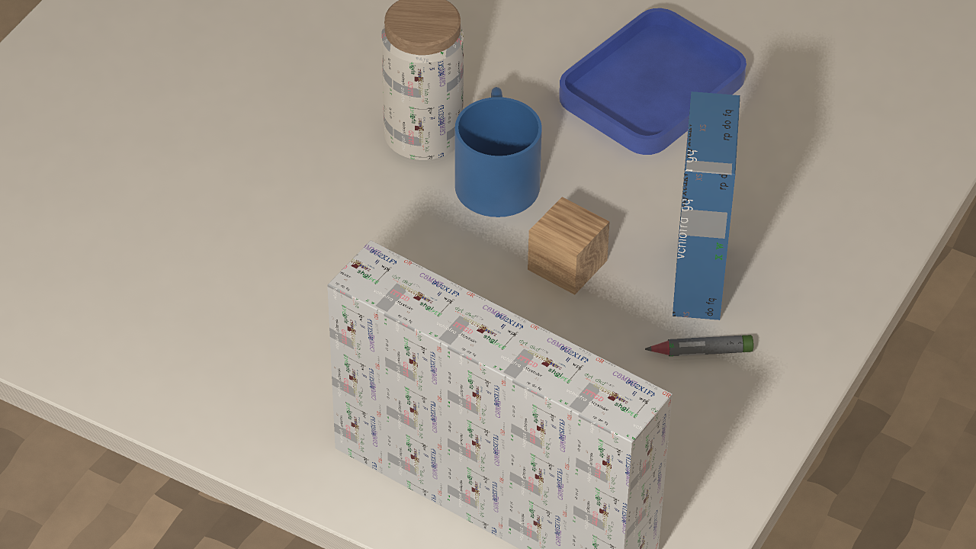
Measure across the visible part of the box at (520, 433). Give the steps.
Actual span ≈ 30.1 cm
Opposite edges: (330, 336), (662, 505)
Apparent span = sqrt((662 - 330)^2 + (505 - 336)^2) = 373 px
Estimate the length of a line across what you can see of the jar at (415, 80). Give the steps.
Actual span ≈ 7.3 cm
Opposite edges: (383, 80), (463, 80)
Apparent span = 463 - 383 = 80 px
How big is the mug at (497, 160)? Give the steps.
Actual span ≈ 12.0 cm
Opposite edges: (497, 216), (499, 88)
Apparent span = sqrt((499 - 497)^2 + (216 - 88)^2) = 128 px
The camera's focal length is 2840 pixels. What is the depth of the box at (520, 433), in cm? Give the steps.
Distance from the camera = focal length * actual span / apparent span = 2840 * 30.1 / 373 = 229.2 cm
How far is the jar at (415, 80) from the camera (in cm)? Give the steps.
Distance from the camera = focal length * actual span / apparent span = 2840 * 7.3 / 80 = 259.1 cm
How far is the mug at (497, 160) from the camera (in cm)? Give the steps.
Distance from the camera = focal length * actual span / apparent span = 2840 * 12.0 / 128 = 266.2 cm
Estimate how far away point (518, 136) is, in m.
2.619
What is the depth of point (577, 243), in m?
2.505
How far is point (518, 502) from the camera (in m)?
2.298
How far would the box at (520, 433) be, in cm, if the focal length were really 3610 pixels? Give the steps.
Distance from the camera = focal length * actual span / apparent span = 3610 * 30.1 / 373 = 291.3 cm
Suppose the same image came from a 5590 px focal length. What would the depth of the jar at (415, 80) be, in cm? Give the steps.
Distance from the camera = focal length * actual span / apparent span = 5590 * 7.3 / 80 = 510.1 cm
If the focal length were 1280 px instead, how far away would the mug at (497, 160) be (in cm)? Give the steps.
Distance from the camera = focal length * actual span / apparent span = 1280 * 12.0 / 128 = 120.0 cm
